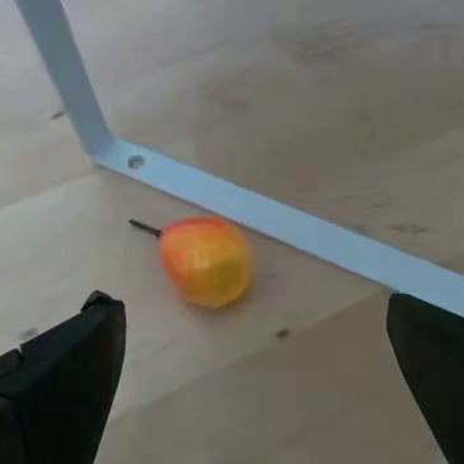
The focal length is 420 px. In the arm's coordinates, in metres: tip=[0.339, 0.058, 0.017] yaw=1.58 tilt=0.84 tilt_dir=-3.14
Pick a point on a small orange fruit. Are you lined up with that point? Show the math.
Small orange fruit: at (204, 262)
Going straight down, the gripper lands at: (247, 341)
Error right in the image ≈ -0.015 m
Error up in the image ≈ 0.019 m
Image right, in the arm's axes = (cos(yaw), sin(yaw)) = (cos(1.58), sin(1.58)) = (-0.009, 1.000)
Image up, in the arm's axes = (-sin(yaw), cos(yaw)) = (-1.000, -0.009)
Move = error right × image right + error up × image up = -0.015 × (-0.009, 1.000) + 0.019 × (-1.000, -0.009) = (-0.019, -0.015) m
Target = tip + move = (0.339, 0.058) + (-0.019, -0.015) = (0.320, 0.043) m
Length of the move = √((-0.019)² + (-0.015)²) = 0.024 m
Lined up (within 0.02 m)? 0.024 ≥ 0.02, so no
